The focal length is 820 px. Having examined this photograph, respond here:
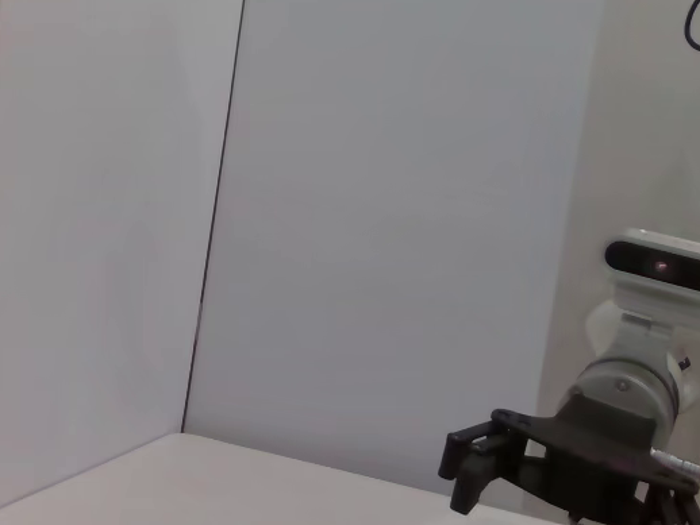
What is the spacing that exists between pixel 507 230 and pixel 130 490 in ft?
1.46

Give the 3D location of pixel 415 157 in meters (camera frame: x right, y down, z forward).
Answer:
(0.070, -0.112, 0.875)

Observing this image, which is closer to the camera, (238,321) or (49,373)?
(49,373)

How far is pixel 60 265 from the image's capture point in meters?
0.67

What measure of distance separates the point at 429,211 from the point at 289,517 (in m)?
0.34

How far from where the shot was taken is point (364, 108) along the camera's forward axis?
2.904 feet

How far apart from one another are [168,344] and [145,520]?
0.24 m

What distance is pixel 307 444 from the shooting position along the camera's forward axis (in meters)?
0.92

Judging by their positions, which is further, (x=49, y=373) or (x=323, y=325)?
(x=323, y=325)

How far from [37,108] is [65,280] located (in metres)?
0.15

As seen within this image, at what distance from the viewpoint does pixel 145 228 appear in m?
0.79

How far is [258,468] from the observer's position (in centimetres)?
83.5

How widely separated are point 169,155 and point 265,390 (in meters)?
0.29

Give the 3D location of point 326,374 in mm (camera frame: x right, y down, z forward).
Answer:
(-26, 124, 911)

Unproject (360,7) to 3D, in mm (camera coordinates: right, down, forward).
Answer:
(11, -272, 874)

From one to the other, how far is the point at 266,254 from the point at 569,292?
32.8cm

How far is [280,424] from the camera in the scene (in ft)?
3.04

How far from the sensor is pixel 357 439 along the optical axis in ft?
2.97

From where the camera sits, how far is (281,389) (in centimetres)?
92.3

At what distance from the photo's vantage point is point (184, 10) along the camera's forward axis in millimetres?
780
